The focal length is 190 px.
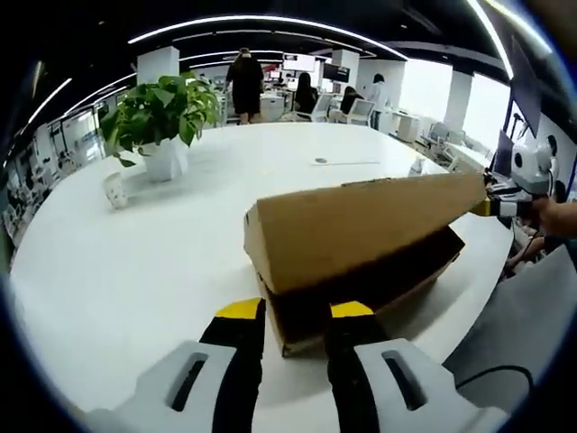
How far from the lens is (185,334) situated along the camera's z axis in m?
0.177

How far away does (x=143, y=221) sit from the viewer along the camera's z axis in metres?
0.327

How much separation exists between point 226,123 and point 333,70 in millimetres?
2354

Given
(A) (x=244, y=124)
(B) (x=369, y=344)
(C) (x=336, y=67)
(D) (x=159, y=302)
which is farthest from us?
(C) (x=336, y=67)

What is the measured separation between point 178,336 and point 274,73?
265.91 inches

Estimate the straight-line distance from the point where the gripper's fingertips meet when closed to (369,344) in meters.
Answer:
0.071

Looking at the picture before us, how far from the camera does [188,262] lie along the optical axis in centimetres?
26.6

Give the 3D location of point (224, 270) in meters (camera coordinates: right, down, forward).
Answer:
(-0.105, 0.083, 0.265)

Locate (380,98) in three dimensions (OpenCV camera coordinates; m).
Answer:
(1.619, -2.182, 2.838)

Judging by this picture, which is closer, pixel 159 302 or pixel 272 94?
pixel 159 302

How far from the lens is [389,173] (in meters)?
0.579

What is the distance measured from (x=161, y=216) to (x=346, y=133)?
950 mm

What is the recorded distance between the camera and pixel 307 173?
1.711 ft

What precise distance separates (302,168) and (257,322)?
19.79 inches

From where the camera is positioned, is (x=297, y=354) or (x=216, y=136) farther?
(x=216, y=136)

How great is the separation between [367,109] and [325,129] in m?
2.415

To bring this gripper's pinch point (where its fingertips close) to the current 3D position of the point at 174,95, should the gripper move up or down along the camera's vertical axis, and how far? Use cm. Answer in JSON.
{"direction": "up", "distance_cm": 30.5}

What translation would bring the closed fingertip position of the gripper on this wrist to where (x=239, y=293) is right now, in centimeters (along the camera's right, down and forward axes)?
(-7.4, 5.8, 11.4)

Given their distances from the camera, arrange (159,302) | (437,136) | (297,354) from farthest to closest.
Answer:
(437,136)
(159,302)
(297,354)

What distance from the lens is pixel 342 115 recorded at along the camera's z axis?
281.5cm

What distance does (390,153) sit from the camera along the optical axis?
2.480 feet

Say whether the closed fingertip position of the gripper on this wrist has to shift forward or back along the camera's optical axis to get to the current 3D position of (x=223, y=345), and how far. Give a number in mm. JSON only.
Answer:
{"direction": "back", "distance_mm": 61}

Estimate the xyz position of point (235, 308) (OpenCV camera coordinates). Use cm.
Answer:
(-3.4, 5.3, 9.6)

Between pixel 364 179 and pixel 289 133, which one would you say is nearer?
pixel 364 179

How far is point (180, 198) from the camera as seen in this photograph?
0.400m

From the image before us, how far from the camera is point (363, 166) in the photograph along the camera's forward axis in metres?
0.598

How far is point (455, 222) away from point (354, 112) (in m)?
2.853
